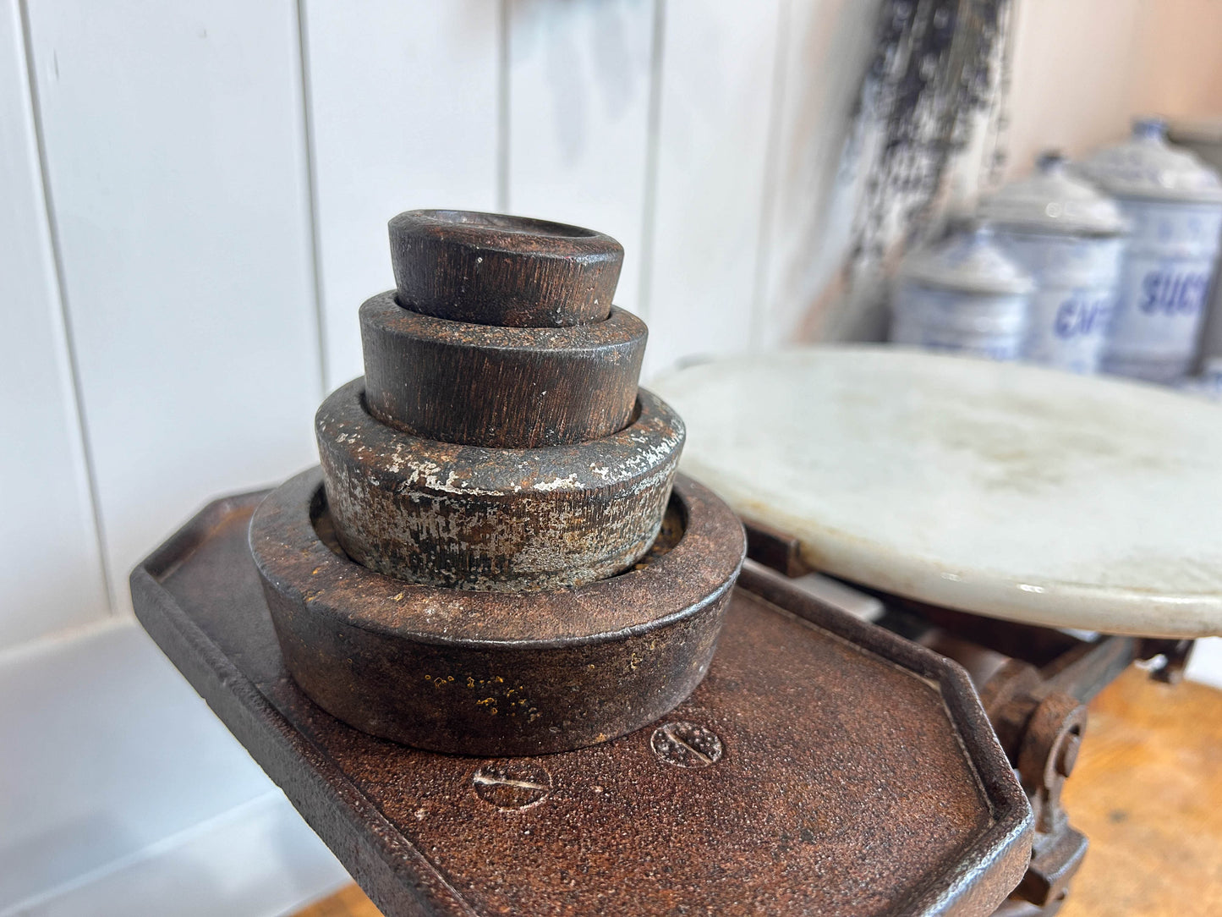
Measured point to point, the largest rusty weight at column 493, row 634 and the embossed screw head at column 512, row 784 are 0.038 metres apart.
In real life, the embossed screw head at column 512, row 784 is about 0.019 metres long.
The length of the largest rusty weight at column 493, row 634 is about 0.103 metres.
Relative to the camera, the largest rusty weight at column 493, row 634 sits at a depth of 0.293 metres.
